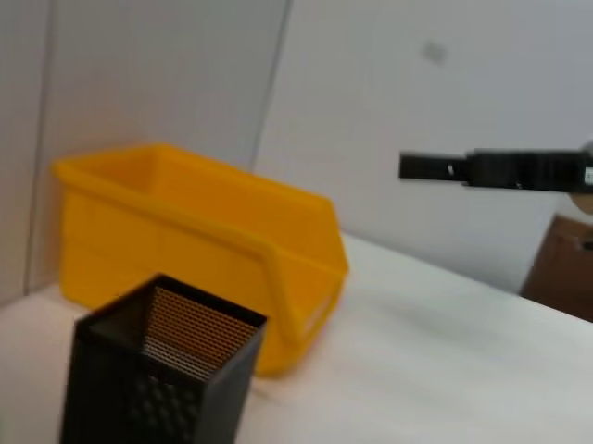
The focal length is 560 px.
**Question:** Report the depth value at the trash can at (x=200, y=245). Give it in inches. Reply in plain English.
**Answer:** It's roughly 16.0 inches from the lens.

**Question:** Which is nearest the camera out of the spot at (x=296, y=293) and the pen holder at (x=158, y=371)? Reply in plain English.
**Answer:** The pen holder at (x=158, y=371) is nearer the lens.

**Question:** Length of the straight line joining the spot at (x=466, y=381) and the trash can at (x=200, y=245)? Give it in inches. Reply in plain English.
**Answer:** About 10.4 inches, straight-line.

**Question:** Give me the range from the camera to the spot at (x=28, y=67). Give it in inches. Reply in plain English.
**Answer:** I'd say 15.7 inches.

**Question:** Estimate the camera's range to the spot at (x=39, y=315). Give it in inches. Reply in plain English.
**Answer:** About 17.6 inches from the camera.

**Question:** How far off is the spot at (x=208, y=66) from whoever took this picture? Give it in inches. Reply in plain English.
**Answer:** About 24.2 inches.

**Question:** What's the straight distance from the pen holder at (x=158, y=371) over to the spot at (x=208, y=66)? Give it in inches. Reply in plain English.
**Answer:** I'd say 17.1 inches.

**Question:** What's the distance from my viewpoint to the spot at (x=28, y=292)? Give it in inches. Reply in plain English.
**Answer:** That's 18.5 inches.

